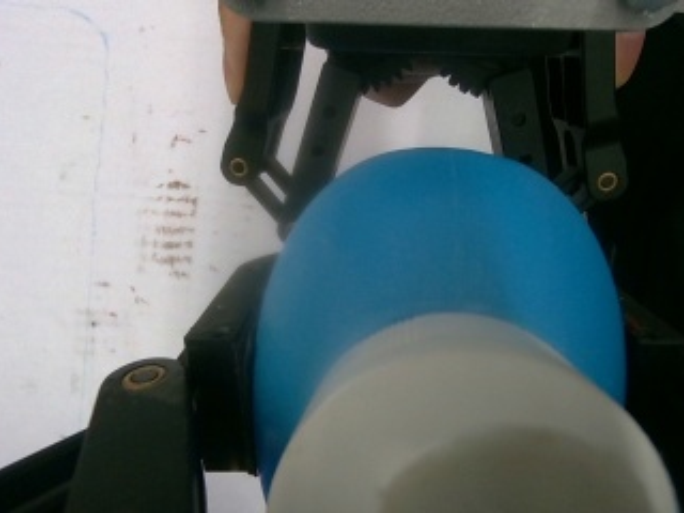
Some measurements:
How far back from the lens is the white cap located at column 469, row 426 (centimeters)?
4.7 cm
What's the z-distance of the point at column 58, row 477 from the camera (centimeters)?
6.7 cm
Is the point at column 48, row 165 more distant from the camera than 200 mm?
yep
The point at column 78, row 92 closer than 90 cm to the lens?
yep
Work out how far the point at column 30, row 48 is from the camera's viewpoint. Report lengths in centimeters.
35.1 cm
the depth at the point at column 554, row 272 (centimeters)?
6.7 cm
